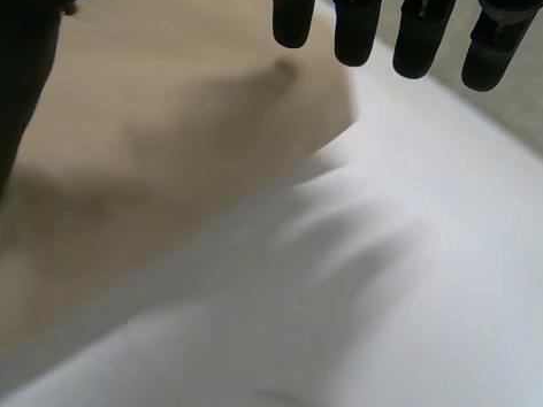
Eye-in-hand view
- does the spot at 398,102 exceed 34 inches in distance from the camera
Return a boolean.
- false
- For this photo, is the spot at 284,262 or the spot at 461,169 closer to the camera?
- Comparing the spot at 284,262 with the spot at 461,169, the nearer to the camera is the spot at 284,262.
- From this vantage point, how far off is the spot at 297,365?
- Judging by eye, the spot at 297,365 is 6.4 inches from the camera.
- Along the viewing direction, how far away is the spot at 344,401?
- The distance from the camera to the spot at 344,401 is 6.2 inches.
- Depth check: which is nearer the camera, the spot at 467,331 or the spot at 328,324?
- Weighing the spot at 467,331 against the spot at 328,324 for camera distance, the nearer is the spot at 328,324.
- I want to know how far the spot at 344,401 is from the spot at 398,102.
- The Euclidean distance from the spot at 344,401 to the spot at 398,102 measures 13.6 inches.
